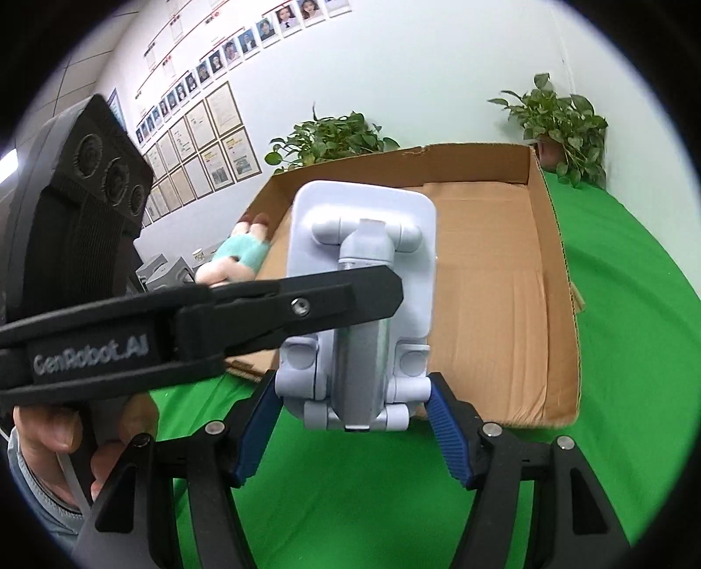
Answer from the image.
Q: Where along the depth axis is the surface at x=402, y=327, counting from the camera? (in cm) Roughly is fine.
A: 11 centimeters
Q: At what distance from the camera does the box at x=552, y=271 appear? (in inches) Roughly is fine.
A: 9 inches
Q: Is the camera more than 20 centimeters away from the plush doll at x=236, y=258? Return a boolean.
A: True
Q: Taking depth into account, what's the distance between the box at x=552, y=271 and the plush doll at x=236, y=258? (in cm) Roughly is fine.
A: 37 centimeters
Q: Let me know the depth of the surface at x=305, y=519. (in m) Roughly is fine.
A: 0.18 meters
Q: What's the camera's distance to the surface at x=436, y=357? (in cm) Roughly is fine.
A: 26 centimeters
